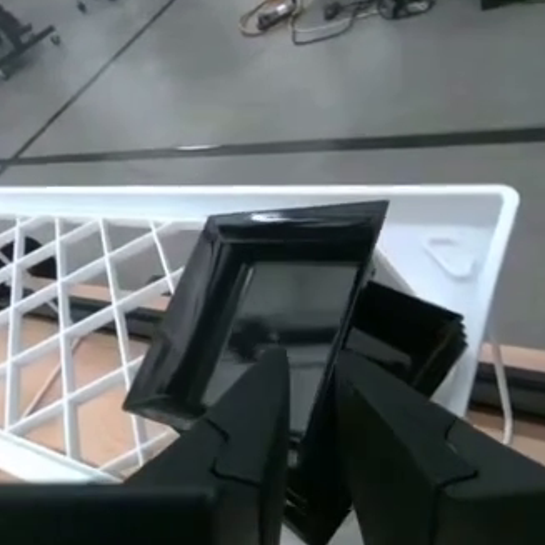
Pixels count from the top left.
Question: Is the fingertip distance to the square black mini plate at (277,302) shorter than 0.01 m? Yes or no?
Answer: no

